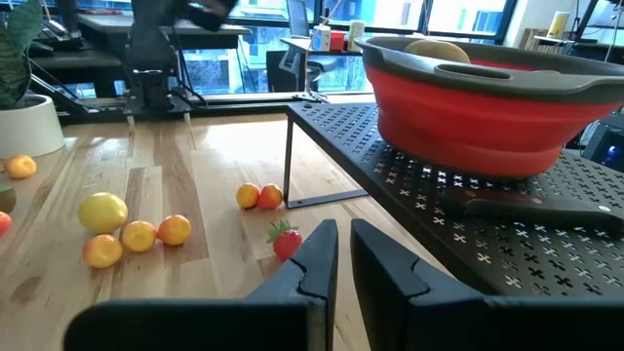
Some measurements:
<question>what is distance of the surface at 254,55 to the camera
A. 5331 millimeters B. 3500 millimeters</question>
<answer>B. 3500 millimeters</answer>
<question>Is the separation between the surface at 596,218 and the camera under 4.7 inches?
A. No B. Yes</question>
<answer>A. No</answer>
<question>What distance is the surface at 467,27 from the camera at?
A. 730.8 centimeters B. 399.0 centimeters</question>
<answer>B. 399.0 centimeters</answer>
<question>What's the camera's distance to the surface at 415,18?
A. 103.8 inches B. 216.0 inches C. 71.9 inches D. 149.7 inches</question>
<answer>D. 149.7 inches</answer>
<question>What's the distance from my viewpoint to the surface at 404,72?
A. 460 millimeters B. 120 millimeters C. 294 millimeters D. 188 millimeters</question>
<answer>D. 188 millimeters</answer>
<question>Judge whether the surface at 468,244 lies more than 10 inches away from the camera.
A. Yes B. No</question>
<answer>B. No</answer>
